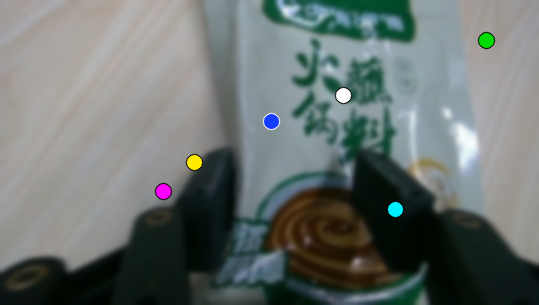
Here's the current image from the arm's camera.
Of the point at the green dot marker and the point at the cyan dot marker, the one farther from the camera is the point at the green dot marker.
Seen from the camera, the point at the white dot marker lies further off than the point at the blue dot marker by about 2.4 centimeters.
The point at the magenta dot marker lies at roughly 11.0 centimeters from the camera.
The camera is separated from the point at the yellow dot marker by 11.4 centimeters.
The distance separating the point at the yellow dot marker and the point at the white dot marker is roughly 6.9 centimeters.
